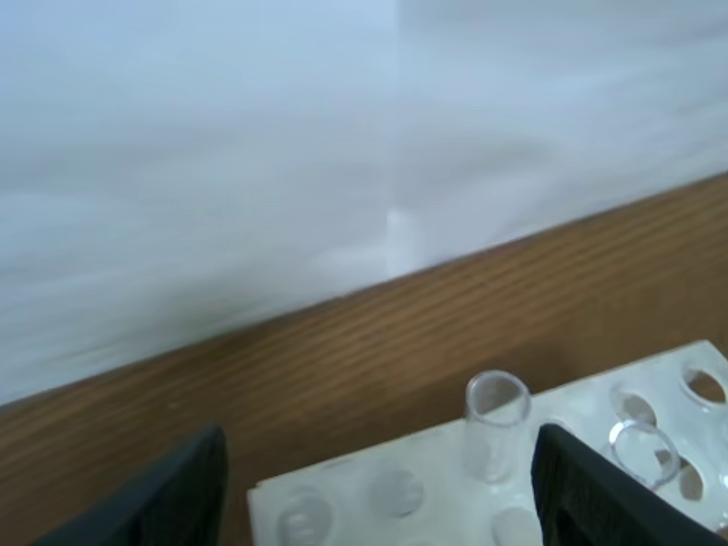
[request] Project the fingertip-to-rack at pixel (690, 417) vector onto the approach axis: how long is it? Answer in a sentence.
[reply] The fingertips would draw level with the rack at pixel (690, 417) after a forward move of 0.065m.
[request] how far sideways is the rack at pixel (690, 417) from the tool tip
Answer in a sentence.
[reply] With respect to the gripper tips, the lateral displacement of the rack at pixel (690, 417) is 0.105m to the right.
